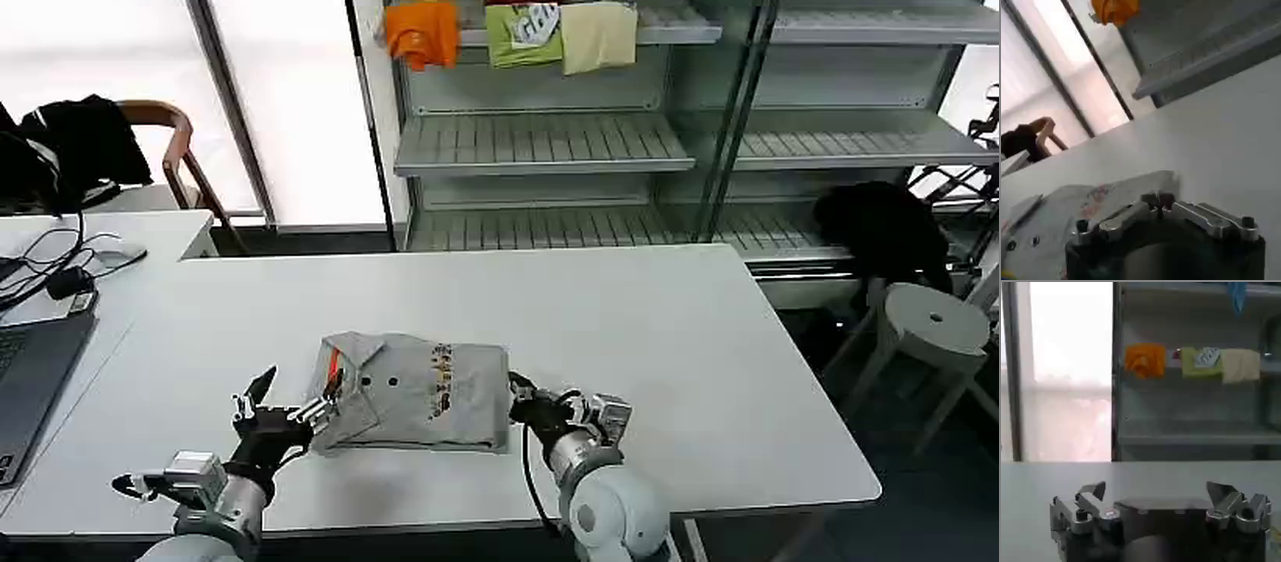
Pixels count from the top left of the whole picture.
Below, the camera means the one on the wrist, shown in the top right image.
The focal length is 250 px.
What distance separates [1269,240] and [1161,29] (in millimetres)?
1348

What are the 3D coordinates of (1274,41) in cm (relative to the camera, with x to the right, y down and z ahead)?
(67.0, -49.3, 123.7)

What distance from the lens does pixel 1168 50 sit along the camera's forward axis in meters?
1.41

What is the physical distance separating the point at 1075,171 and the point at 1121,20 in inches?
28.84

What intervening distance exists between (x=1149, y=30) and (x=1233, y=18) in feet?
1.45

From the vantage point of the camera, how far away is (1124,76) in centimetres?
174.6

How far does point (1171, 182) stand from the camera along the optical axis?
33.1 centimetres

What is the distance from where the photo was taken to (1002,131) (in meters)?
2.29

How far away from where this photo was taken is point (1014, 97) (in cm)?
209.2

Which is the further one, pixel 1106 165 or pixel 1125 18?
pixel 1125 18

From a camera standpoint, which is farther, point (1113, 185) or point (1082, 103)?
point (1082, 103)

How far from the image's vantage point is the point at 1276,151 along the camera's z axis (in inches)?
10.93

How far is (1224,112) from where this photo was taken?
1.389ft

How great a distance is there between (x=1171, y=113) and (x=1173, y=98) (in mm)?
990

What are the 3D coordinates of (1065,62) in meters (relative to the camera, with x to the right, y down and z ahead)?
(-0.539, -0.550, 1.826)

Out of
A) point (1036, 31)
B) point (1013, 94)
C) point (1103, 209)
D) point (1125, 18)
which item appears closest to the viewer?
point (1103, 209)

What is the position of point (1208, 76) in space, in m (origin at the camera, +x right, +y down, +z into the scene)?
(0.378, -0.355, 1.402)

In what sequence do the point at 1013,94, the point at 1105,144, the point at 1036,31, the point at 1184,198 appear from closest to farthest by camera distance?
the point at 1184,198 < the point at 1105,144 < the point at 1036,31 < the point at 1013,94

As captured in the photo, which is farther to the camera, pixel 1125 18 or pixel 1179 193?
pixel 1125 18

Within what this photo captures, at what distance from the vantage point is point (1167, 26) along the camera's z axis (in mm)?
1350

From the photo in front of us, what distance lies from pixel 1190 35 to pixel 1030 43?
114.9cm

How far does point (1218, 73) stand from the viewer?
4.528ft

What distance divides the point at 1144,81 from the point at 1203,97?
2.518 ft
